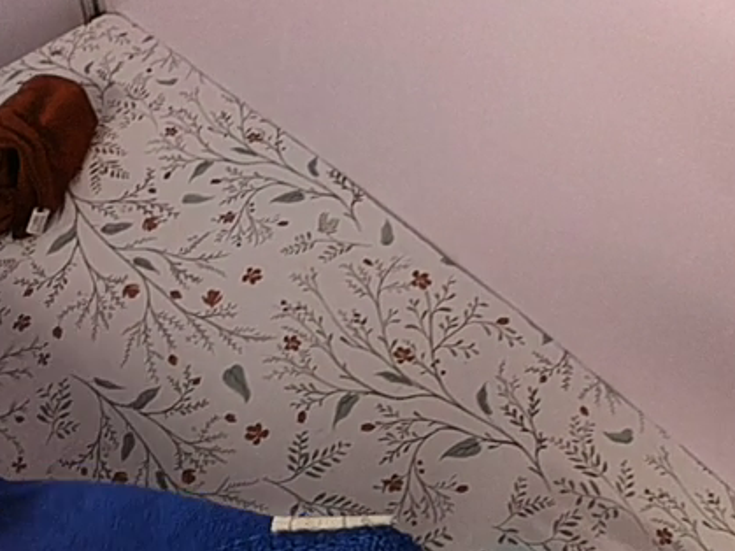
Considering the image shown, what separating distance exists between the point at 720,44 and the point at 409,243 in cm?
33.2

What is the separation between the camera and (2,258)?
500mm

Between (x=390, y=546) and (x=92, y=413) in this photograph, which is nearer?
(x=390, y=546)

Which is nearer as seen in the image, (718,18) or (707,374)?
(718,18)

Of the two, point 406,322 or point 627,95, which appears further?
point 406,322

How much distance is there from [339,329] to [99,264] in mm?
228

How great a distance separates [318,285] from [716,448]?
363 millimetres

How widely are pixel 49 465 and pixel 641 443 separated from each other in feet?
1.547

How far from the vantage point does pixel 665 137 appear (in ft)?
1.036

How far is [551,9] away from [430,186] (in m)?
0.207

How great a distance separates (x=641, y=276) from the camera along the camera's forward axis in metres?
0.388

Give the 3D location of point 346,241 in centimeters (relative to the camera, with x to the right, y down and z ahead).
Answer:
(-1.9, -3.1, 53.9)

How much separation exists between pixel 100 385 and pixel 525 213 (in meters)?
0.358

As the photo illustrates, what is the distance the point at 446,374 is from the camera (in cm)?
47.0

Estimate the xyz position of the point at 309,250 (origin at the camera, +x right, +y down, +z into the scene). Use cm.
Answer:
(-5.1, -2.3, 52.9)

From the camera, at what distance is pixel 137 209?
0.542 m

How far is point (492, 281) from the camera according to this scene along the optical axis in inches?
20.24

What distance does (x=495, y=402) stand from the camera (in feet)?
1.502

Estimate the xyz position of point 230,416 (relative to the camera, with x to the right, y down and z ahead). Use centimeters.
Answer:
(-10.4, 10.6, 43.7)

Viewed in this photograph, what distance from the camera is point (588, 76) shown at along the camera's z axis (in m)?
0.331

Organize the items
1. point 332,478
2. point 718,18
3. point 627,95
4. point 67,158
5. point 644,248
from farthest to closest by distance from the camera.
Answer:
point 67,158, point 332,478, point 644,248, point 627,95, point 718,18

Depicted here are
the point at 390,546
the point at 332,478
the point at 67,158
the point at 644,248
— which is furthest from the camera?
the point at 67,158

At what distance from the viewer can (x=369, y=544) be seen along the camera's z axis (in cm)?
9.2
